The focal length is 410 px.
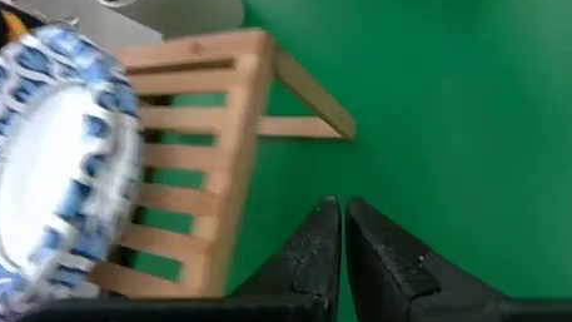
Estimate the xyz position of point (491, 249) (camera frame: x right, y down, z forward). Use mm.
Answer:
(157, 68, 305)

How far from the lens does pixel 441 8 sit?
381 mm

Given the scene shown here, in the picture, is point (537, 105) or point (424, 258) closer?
point (424, 258)

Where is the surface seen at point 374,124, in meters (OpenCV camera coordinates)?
(0.085, -0.035, 0.385)

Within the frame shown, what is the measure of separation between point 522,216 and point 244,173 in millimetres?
213

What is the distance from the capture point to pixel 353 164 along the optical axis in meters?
0.39

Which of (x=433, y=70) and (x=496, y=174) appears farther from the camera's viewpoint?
(x=433, y=70)

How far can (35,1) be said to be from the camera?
2.87 metres

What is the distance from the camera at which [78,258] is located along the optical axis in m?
0.22

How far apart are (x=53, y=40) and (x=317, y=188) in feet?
0.82

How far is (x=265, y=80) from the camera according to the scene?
0.27 meters

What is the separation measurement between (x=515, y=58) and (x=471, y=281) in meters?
0.34

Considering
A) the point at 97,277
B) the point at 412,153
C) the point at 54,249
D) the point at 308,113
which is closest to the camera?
the point at 54,249

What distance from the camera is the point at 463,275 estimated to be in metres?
0.07

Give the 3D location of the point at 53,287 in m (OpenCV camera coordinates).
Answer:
(-0.121, 0.065, 0.218)

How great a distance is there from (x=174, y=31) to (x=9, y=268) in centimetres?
29.7

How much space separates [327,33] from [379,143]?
0.15 m

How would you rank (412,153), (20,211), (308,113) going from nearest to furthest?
1. (20,211)
2. (412,153)
3. (308,113)

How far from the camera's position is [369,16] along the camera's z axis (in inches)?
16.59

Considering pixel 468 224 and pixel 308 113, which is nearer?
pixel 468 224

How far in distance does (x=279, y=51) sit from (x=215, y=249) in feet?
0.45

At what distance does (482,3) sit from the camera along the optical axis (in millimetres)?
361

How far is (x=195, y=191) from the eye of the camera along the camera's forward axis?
0.25 metres
